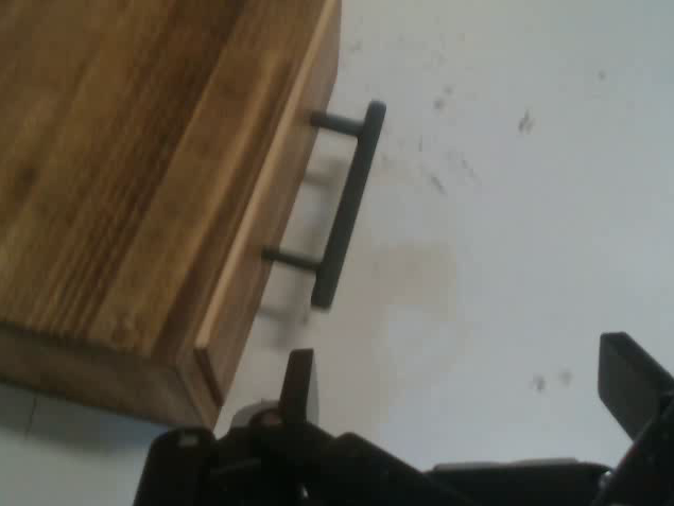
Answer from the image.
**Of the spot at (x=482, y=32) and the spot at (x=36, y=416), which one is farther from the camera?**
the spot at (x=482, y=32)

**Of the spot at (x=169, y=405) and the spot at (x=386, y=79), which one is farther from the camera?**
the spot at (x=386, y=79)

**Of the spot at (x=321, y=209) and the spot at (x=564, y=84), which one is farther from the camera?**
the spot at (x=564, y=84)

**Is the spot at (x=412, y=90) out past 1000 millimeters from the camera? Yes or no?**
no

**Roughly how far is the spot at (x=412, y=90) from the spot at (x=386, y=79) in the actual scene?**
27 millimeters

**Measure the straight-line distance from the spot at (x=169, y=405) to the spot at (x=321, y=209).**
210 millimeters

